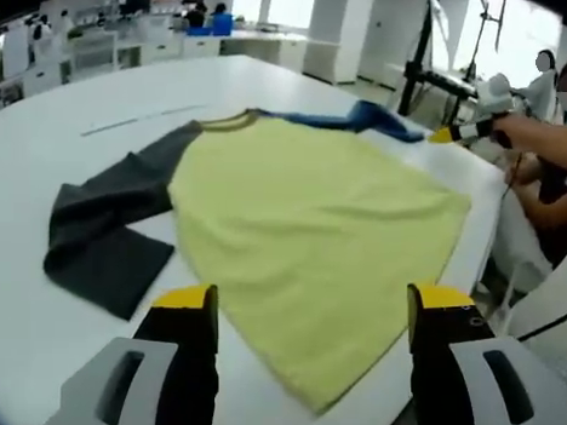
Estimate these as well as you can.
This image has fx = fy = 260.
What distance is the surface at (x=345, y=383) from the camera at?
~15.0 cm.
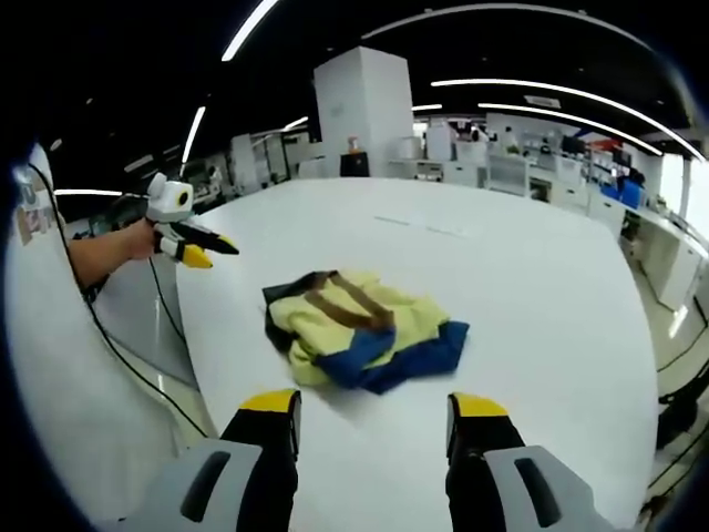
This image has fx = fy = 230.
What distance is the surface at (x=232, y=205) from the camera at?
~140.0 cm.
